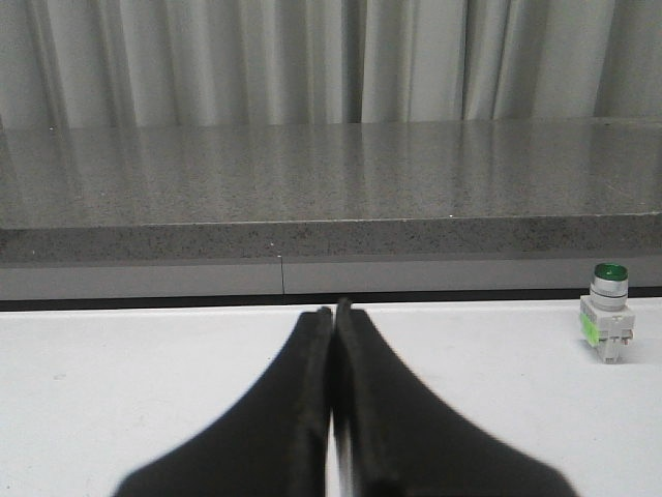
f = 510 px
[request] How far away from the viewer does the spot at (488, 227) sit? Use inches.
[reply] 20.1
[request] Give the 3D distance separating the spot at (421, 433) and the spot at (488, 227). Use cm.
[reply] 46.5
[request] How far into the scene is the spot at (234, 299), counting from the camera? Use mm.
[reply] 559
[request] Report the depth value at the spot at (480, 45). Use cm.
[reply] 103.6
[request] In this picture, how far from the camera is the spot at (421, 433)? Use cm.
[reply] 6.9
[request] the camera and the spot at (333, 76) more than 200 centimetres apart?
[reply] nope
